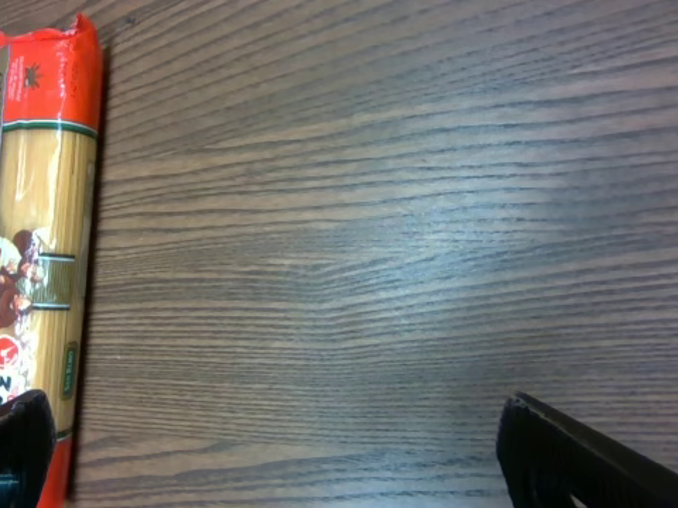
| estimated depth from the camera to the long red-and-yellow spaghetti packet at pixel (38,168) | 26.0 centimeters |
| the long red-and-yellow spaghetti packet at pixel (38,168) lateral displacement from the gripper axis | 13.5 centimeters to the left |
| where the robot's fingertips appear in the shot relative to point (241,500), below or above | above |
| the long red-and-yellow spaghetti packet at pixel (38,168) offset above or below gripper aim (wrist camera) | 0.7 centimeters up |
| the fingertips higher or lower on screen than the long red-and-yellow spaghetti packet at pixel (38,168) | lower |
